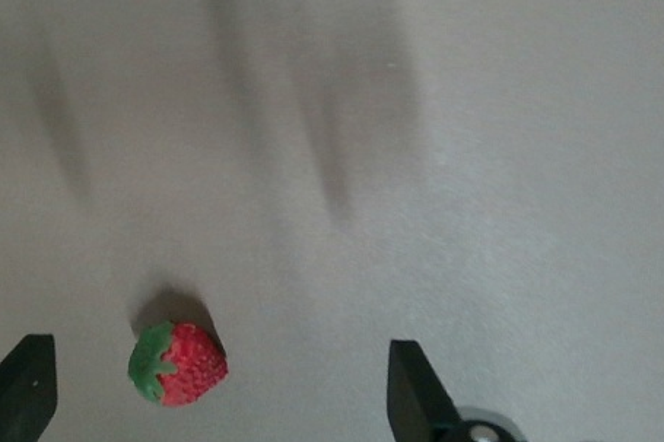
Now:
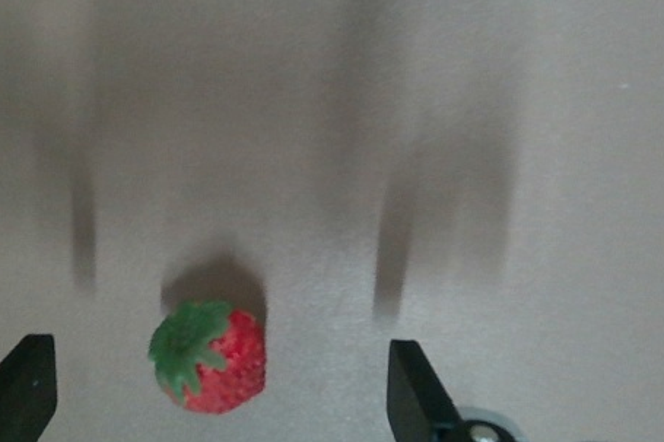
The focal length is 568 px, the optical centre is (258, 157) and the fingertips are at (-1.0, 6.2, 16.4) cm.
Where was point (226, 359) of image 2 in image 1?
[176, 364]
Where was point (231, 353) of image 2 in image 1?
[179, 358]
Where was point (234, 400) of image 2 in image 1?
[195, 390]
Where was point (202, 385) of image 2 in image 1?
[164, 388]
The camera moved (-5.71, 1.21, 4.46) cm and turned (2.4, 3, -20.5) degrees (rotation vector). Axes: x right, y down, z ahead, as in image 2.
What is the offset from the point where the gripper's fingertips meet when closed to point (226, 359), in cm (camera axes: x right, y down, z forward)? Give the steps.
In image 1: (176, 364)
Lens distortion: small
Without the rotation = (176, 364) rotated by (-2.4, -3, 20.5) degrees = (71, 345)
Parallax in x = 71 − 226 = -155 px
Pixels from centre = 71 − 258 = -187 px
Depth = (focal length × move right − pixels from centre × move ahead) / parallax = (568 × (-5.71) − (-187) × 4.46) / (-155) = (-3243.28 − (-834.02)) / (-155) = -2409.26 / (-155) = 15.5 cm
Right of the camera = (x − centre x) × depth / focal length = (226 − 258) × 15.5 / 568 = -0.9 cm
Down from the camera = (y − centre y) × depth / focal length = (359 − 157) × 15.5 / 568 = 5.5 cm
Offset = (right, down, depth) − fingertips = (-0.9, 5.5, 15.5) − (-1.0, 6.2, 16.4) = (0.1, -0.7, -0.9) cm
Between the fingers? yes
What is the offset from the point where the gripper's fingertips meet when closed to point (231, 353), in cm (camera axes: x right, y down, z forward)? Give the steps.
In image 1: (179, 358)
Lens distortion: small
Without the rotation = (179, 358) rotated by (-2.4, -3, 20.5) degrees = (76, 340)
Parallax in x = 76 − 231 = -155 px
Pixels from centre = 76 − 258 = -182 px
Depth = (focal length × move right − pixels from centre × move ahead) / parallax = (568 × (-5.71) − (-182) × 4.46) / (-155) = (-3243.28 − (-811.72)) / (-155) = -2431.56 / (-155) = 15.7 cm
Right of the camera = (x − centre x) × depth / focal length = (231 − 258) × 15.7 / 568 = -0.7 cm
Down from the camera = (y − centre y) × depth / focal length = (353 − 157) × 15.7 / 568 = 5.4 cm
Offset = (right, down, depth) − fingertips = (-0.7, 5.4, 15.7) − (-1.0, 6.2, 16.4) = (0.3, -0.8, -0.7) cm
Between the fingers? yes
